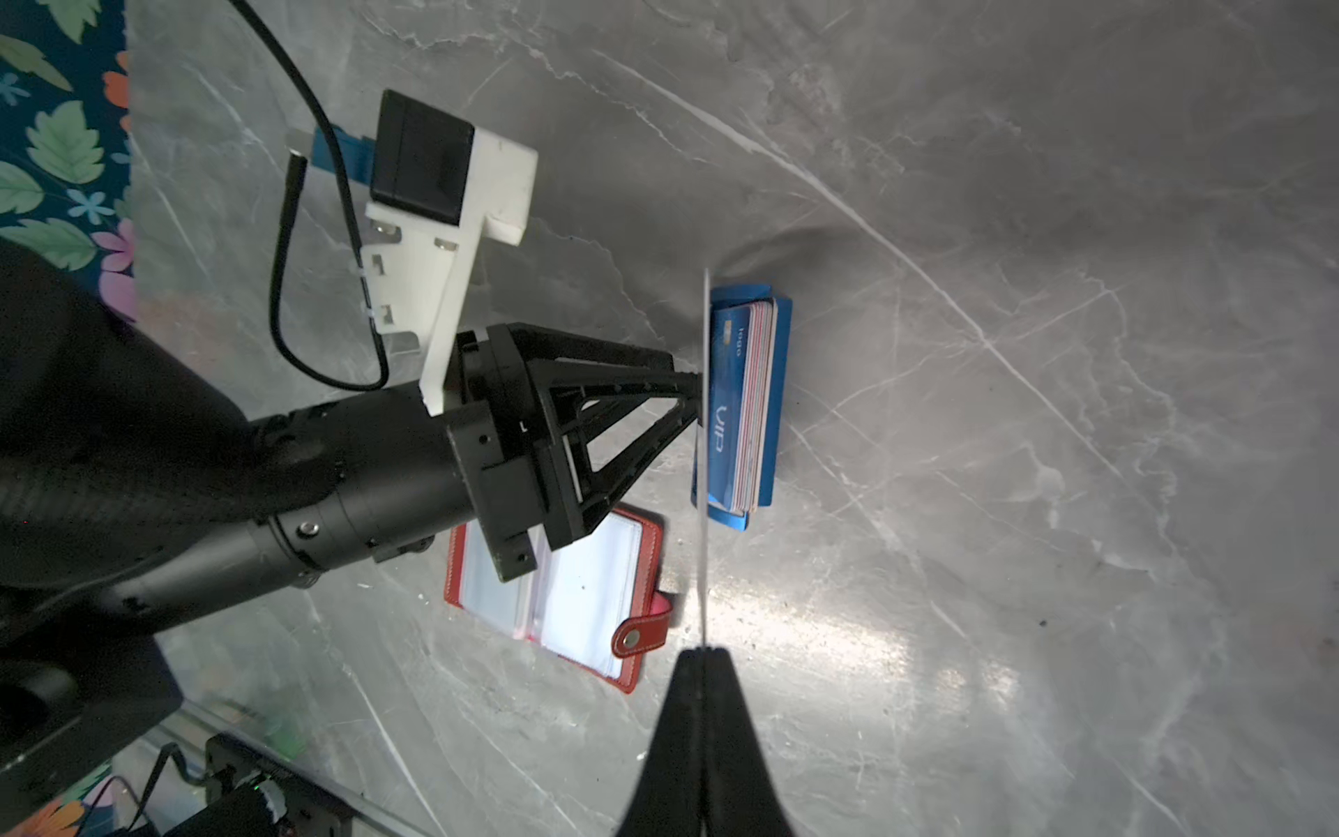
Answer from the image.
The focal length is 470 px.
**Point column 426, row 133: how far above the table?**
0.142 meters.

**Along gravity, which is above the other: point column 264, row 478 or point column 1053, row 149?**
Point column 264, row 478.

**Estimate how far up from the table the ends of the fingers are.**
0.168 meters.

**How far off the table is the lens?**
0.252 meters.

